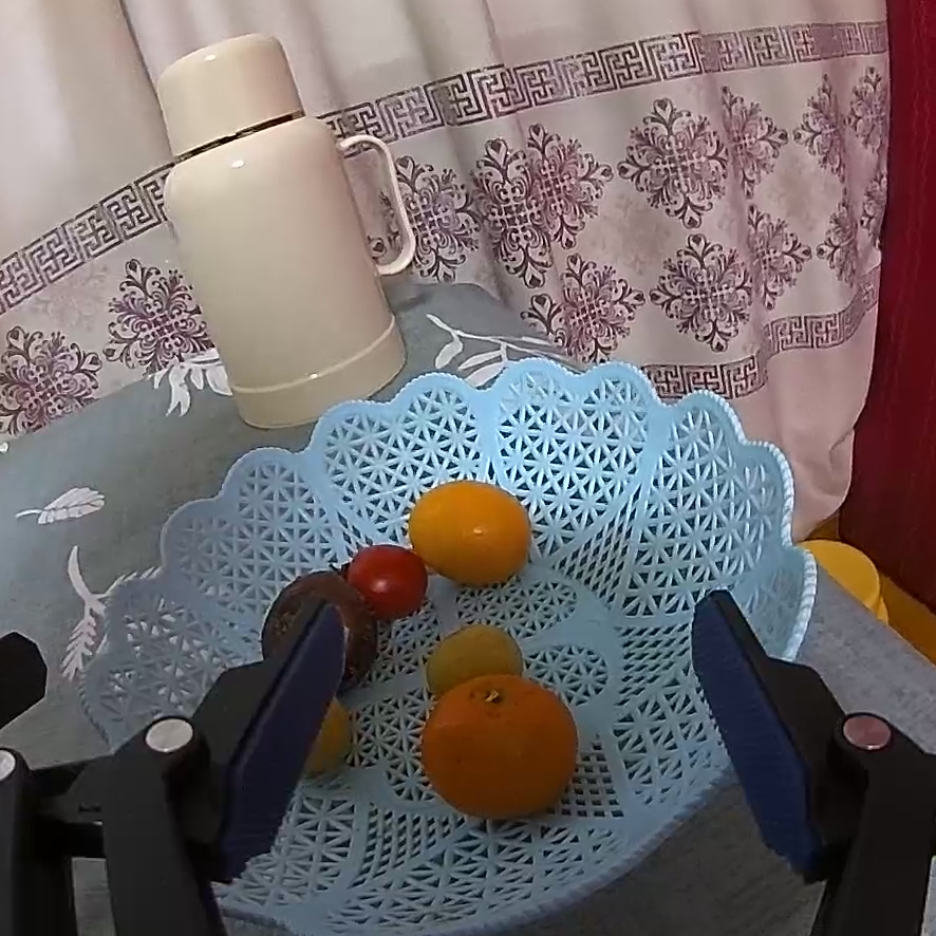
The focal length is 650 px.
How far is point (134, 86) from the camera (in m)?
0.46
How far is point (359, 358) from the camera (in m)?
0.40
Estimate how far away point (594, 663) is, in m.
0.19
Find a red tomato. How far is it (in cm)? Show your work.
Pixel: (386, 575)
Opposite edges: (365, 548), (415, 608)
Size in pixels = √((415 − 365)² + (608 − 548)²) = 78 px
True size ≈ 2.7 cm
Depth = focal length × true size ÷ size in pixels = 650 × 2.7 ÷ 78 = 22.5 cm
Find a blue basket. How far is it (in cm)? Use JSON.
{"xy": [650, 503], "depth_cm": 21.8}
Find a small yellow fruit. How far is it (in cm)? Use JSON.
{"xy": [473, 651], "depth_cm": 17.7}
